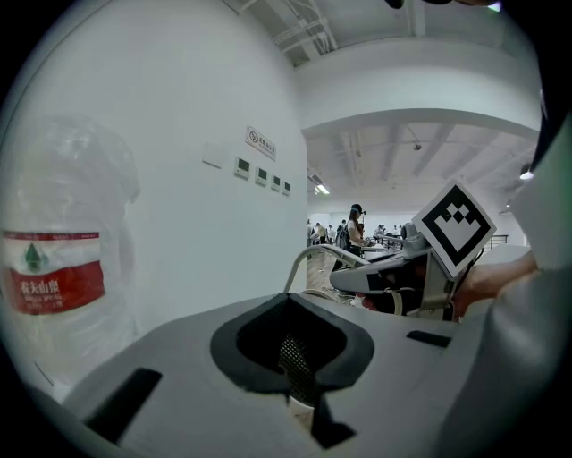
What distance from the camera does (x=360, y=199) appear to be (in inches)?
192.57

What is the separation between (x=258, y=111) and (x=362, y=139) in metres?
3.390

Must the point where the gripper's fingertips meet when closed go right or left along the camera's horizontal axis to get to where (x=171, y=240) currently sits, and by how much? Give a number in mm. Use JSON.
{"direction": "left", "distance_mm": 368}

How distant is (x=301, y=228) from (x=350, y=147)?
3381 millimetres

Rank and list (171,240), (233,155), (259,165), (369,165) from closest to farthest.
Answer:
(171,240) → (233,155) → (259,165) → (369,165)

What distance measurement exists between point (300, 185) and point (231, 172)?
0.740 meters

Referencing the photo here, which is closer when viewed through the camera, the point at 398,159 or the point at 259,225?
the point at 259,225

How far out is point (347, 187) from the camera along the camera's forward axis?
16.217 ft

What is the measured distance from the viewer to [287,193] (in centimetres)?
97.2

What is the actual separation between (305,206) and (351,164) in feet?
12.457

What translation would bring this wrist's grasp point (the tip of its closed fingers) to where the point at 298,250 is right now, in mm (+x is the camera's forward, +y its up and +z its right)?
(1006, -136, 92)

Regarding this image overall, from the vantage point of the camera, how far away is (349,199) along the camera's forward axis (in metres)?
4.821

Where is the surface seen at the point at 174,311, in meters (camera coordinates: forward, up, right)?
(0.327, -0.275, -0.366)

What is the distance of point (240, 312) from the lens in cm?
7.6

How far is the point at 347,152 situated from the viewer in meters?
3.393

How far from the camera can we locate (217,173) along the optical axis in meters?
0.494

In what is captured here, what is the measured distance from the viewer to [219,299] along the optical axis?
1.593 ft

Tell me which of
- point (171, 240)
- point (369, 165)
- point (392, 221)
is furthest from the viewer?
point (392, 221)

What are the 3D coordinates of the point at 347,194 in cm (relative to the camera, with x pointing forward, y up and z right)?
(486.9, 130.7, 235.6)

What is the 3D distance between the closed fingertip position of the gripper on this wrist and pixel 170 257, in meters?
0.440

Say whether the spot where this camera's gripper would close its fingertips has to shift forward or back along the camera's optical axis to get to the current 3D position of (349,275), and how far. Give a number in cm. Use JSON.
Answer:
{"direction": "forward", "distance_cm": 5.0}

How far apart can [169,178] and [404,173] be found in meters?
5.847

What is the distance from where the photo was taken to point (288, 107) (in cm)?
100.4

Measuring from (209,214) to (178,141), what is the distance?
0.287 meters

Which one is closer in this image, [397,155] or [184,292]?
[184,292]

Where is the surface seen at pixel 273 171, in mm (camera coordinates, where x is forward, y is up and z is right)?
(821, 365, -83)

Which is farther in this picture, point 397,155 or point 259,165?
point 397,155
